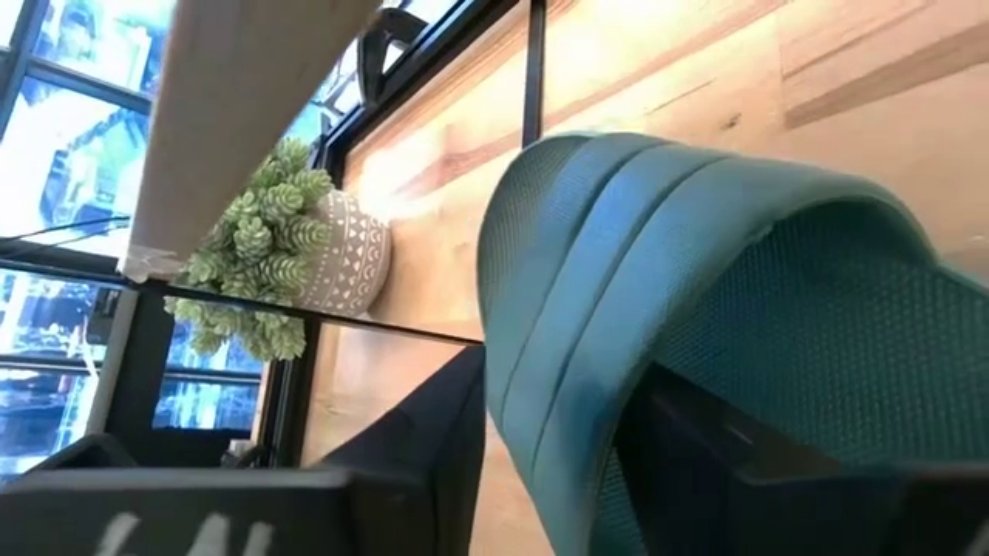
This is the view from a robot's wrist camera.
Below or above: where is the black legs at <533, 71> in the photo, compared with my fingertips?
The black legs at <533, 71> appears above the fingertips in the photo.

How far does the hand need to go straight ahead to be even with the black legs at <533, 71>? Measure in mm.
It's 197mm.

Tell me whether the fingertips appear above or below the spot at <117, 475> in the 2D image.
In the 2D image, the fingertips are above the spot at <117, 475>.

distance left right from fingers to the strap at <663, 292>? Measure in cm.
Probably 1.6cm to the right.

